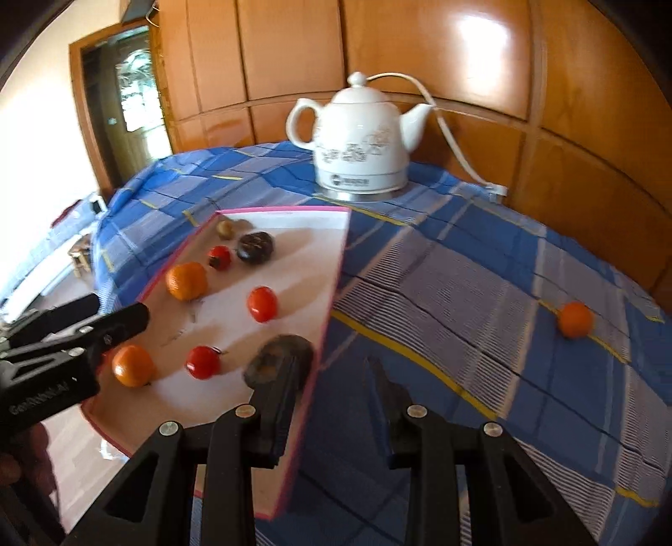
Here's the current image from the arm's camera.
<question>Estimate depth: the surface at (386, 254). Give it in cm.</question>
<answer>27 centimeters</answer>
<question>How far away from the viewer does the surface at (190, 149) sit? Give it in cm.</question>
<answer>103 centimeters</answer>
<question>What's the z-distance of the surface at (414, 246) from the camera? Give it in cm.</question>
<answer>27 centimeters</answer>
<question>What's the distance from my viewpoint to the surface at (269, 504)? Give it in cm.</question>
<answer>11 centimeters</answer>
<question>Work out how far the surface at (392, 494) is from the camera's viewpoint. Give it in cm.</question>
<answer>11 centimeters</answer>
